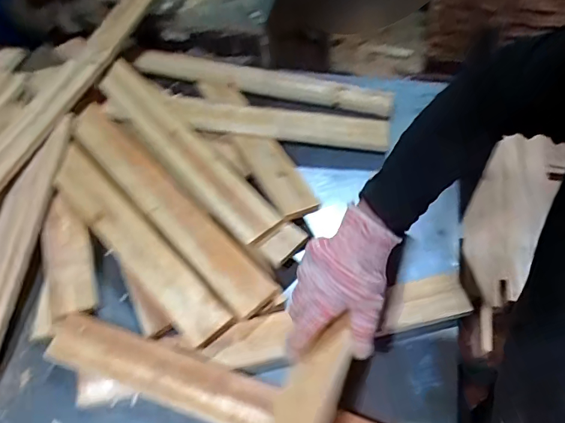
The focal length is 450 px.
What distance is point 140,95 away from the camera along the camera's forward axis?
2.570 feet

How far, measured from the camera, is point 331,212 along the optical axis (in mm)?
750

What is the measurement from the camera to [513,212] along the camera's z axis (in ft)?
3.01

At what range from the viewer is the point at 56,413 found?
1.777ft

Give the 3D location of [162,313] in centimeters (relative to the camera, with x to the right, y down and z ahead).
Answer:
(-15.7, 13.4, 58.7)

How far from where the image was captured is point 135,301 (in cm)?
61.2

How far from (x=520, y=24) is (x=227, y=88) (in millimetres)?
1136

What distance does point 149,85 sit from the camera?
855mm

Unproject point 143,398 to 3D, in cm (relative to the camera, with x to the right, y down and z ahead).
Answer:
(-16.8, 22.5, 53.9)

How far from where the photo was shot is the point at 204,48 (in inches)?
38.74

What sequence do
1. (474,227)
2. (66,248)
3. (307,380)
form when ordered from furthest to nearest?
(474,227) → (66,248) → (307,380)

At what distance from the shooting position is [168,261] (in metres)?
0.60

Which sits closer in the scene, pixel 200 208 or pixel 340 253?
pixel 340 253

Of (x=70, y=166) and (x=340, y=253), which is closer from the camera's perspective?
(x=340, y=253)

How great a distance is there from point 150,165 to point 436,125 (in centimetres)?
43.8

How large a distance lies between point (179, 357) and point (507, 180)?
730 millimetres

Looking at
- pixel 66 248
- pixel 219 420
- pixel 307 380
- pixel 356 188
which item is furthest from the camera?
pixel 356 188

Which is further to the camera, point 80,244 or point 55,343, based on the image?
point 80,244

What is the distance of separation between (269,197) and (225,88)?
28.8 cm

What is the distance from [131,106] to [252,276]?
15.50 inches

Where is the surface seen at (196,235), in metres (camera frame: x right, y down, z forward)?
(-0.121, 0.034, 0.629)

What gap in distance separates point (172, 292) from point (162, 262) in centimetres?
4.4

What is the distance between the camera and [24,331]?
60.1cm
